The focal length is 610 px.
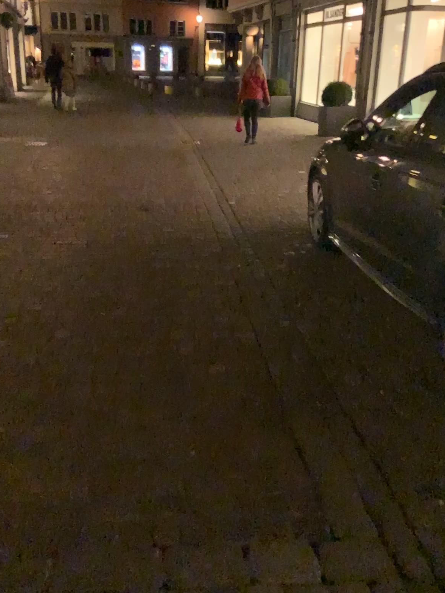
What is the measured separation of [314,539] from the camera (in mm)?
1878

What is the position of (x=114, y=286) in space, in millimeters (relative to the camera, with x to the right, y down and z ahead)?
(-701, -68, 3948)

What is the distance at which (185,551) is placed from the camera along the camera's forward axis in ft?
5.91

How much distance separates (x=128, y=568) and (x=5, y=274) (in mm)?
2831

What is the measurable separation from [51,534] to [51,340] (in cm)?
144

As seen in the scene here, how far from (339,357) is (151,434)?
111cm

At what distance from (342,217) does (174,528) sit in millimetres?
2699

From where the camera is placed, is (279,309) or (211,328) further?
(279,309)

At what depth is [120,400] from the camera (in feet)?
8.56

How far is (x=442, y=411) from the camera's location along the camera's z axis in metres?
2.59

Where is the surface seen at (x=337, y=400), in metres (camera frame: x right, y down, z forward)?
(0.50, 0.45, 2.67)

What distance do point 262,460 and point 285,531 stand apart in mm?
369

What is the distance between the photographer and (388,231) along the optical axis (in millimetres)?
3240

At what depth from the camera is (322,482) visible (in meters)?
2.14

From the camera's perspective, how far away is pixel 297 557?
5.92 ft

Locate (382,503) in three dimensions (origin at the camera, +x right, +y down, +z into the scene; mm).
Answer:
(530, 683, 2049)

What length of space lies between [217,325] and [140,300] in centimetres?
59

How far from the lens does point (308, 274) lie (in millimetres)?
4258

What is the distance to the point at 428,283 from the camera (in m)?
2.78
